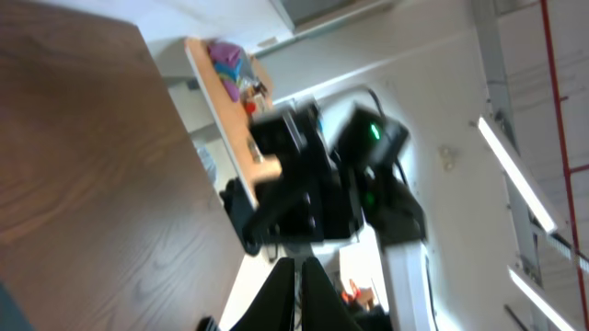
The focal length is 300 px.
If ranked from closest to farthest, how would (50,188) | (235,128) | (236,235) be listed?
(50,188), (236,235), (235,128)

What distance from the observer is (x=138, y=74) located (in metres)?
0.78

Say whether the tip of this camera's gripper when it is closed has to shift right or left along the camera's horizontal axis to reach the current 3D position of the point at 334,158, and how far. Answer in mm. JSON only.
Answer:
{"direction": "right", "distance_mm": 42}

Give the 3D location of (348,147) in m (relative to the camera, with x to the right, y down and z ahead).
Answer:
(0.055, -0.020, 0.323)

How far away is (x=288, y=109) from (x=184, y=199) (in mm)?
635

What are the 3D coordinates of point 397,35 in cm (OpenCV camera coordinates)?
(97.9, -128.1, 291.4)

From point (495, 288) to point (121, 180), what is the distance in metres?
4.50

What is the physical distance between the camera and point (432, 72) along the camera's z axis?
301.2 cm

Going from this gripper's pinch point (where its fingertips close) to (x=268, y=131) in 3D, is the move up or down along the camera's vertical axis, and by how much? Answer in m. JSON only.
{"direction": "up", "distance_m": 0.065}

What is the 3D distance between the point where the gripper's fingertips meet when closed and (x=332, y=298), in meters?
0.03

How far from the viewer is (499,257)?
359.9 centimetres

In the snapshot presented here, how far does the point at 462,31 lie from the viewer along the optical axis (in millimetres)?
2877

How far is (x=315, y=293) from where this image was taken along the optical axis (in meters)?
0.07

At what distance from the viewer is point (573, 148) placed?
249.9 centimetres

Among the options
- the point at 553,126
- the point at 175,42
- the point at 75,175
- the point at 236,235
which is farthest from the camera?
the point at 553,126

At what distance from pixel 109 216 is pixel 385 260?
49.2 centimetres

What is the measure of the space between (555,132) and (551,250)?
1.25 m

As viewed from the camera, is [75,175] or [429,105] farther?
[429,105]

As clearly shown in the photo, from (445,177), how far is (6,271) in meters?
3.61

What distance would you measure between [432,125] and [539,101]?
3.041 ft

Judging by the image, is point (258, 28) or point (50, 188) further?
point (258, 28)

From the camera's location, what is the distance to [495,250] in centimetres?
357.3

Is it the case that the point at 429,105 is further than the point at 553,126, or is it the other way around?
the point at 429,105

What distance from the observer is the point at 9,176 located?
40.8 cm

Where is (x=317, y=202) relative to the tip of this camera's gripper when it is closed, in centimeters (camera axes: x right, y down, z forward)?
(1.9, -0.1, 16.8)

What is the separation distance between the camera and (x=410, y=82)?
10.018ft

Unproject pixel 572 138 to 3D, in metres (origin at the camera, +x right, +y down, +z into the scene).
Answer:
(2.309, -0.231, 2.477)
